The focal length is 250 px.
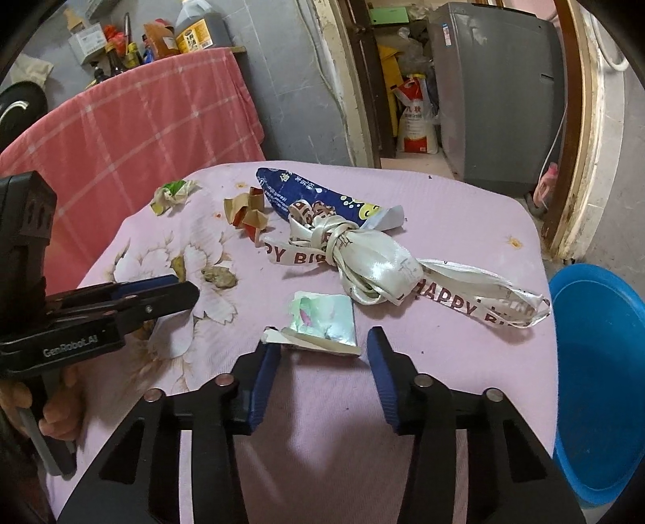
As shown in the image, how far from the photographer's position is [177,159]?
0.35 meters

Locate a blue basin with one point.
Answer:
(596,362)

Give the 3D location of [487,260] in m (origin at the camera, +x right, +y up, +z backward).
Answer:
(0.110, 0.005, -0.136)

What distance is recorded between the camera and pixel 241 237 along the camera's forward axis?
0.664 ft

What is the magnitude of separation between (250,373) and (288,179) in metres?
0.18

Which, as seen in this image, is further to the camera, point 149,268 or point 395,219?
point 149,268

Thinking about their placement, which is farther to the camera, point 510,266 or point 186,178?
point 186,178

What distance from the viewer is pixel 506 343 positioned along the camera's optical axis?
9.8 centimetres

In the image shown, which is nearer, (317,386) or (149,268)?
(317,386)

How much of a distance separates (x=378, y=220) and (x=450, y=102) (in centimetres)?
110.0

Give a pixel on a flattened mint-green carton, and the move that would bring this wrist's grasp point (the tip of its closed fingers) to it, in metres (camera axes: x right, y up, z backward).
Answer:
(322,322), offset (0.000, 0.009, 0.003)

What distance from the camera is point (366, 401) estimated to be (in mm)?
96

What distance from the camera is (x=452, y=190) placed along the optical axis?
0.20 meters

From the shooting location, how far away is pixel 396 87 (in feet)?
3.53

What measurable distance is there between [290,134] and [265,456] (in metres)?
0.69

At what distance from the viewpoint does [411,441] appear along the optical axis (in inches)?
3.15

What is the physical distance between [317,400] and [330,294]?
0.06 m

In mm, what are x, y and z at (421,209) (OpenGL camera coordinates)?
(81, 47, -183)

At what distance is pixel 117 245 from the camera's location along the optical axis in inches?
8.66
